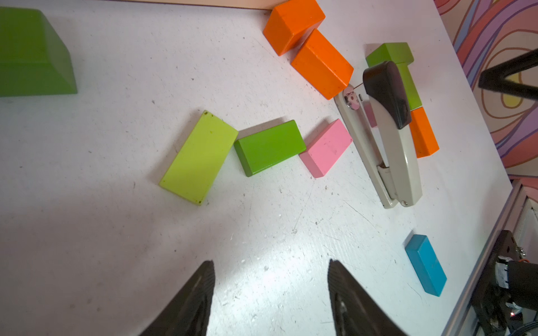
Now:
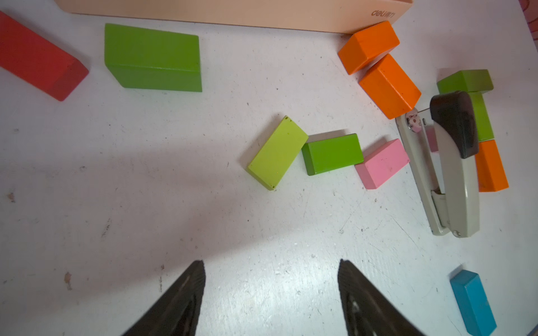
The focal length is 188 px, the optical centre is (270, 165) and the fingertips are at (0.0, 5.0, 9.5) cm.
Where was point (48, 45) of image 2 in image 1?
out of view
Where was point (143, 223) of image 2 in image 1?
out of view
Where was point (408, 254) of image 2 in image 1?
[365, 235]
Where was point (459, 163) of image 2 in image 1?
[397, 134]
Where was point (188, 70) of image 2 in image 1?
[36, 61]
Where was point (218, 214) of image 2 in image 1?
[130, 255]
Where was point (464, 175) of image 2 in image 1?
[403, 145]
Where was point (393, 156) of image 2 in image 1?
[336, 138]
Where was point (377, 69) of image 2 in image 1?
[306, 46]
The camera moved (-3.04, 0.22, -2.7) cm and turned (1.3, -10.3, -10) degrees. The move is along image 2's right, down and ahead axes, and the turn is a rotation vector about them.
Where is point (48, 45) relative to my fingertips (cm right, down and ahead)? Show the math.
Match in image 1: out of view, so can't triangulate
Estimated depth ≈ 12.7 cm
Right of the camera ≈ -15.0 cm
Down from the camera ≈ -7.6 cm
From the fingertips = (right, down, depth) − fingertips = (-15.0, -7.6, 12.7) − (0.0, 5.0, 9.5) = (-15.0, -12.6, 3.2) cm
Between the fingers? no
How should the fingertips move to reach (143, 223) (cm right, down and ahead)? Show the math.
Match in image 1: out of view, so can't triangulate
Estimated depth ≈ 14.1 cm
Right of the camera ≈ -9.5 cm
Down from the camera ≈ 4.1 cm
From the fingertips = (right, down, depth) − fingertips = (-9.5, 4.1, 14.1) − (0.0, 5.0, 9.5) = (-9.5, -0.9, 4.6) cm
Between the fingers? no
